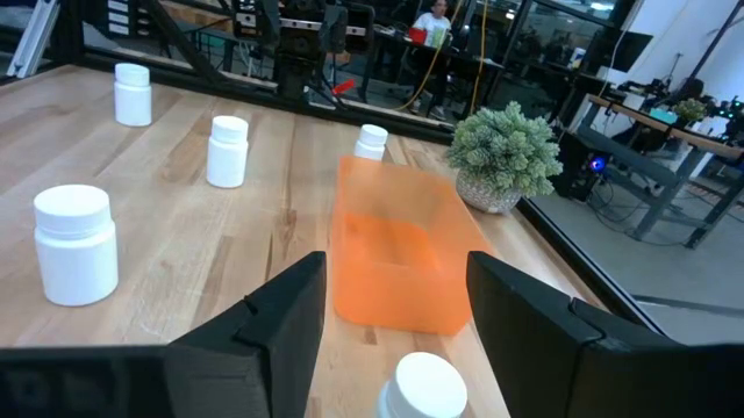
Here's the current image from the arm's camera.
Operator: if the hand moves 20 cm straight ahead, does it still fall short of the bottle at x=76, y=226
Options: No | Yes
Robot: No
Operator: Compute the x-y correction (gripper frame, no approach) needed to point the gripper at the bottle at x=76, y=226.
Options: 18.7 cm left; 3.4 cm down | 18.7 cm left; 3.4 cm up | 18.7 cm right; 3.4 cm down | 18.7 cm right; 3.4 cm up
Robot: 18.7 cm left; 3.4 cm down
